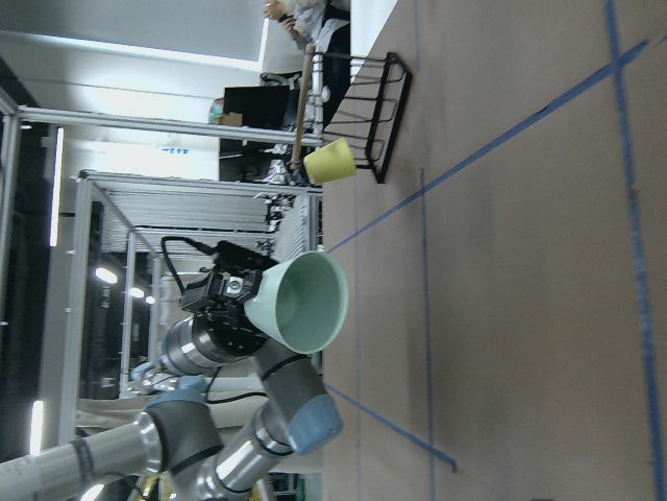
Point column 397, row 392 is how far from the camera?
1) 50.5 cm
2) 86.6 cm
2
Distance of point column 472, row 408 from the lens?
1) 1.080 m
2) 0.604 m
2
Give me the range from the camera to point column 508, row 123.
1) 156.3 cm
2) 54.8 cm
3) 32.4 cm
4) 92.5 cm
2
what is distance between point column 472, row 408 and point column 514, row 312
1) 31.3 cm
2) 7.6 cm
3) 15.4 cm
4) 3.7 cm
3
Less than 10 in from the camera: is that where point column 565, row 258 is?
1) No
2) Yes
1
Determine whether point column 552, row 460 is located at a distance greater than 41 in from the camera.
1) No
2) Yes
1
